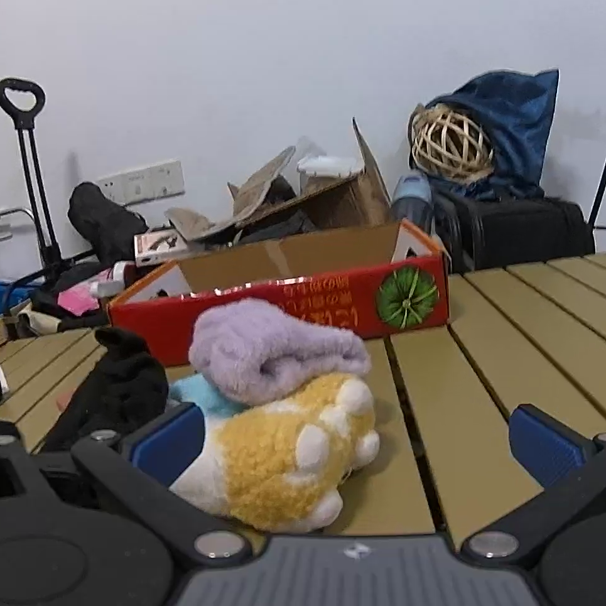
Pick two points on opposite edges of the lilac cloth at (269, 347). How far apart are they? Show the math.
True span ~ 8.7 cm
Endpoints: (193, 368), (341, 329)
Span in pixels = sqrt((341 - 193)**2 + (368 - 329)**2) = 153 px
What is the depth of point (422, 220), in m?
0.75
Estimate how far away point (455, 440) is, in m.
0.26
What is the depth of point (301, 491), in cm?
18.8
